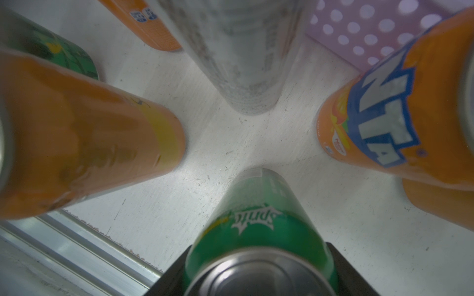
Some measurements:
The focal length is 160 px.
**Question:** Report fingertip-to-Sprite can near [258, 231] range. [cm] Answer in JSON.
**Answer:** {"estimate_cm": 4.3}

